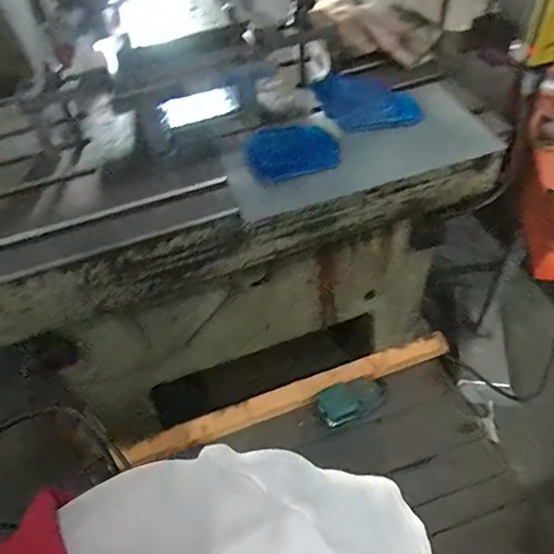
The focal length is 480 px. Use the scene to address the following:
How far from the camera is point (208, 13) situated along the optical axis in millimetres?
838

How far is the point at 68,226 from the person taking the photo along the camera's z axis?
2.718ft

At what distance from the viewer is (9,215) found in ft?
2.762

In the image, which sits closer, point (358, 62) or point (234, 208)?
point (234, 208)

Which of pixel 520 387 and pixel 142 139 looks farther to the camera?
pixel 520 387

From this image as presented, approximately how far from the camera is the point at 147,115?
88.8 centimetres

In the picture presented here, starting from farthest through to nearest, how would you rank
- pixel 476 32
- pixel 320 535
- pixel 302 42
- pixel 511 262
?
pixel 476 32, pixel 511 262, pixel 302 42, pixel 320 535

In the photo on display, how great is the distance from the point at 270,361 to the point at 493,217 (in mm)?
928

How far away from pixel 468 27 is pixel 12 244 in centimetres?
245.4

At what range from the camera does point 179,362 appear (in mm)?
1190

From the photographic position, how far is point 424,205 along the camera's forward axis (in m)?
0.971

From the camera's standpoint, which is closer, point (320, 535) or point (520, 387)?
point (320, 535)

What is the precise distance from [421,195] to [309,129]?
250 mm

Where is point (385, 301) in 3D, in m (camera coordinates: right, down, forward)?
(0.290, 0.066, 1.299)

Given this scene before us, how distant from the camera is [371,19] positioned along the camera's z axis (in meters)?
0.997

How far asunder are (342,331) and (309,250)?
0.423 metres

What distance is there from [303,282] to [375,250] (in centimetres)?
18.3

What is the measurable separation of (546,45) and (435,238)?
17.89 inches

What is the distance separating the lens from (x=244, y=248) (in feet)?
2.902

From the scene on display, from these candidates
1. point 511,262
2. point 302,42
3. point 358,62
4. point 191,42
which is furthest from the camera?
point 511,262

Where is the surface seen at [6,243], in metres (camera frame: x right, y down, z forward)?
(-0.451, -0.057, 0.806)

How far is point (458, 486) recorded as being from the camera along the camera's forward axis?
4.178 feet

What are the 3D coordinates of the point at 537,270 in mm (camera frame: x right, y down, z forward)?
(536, -14, 997)
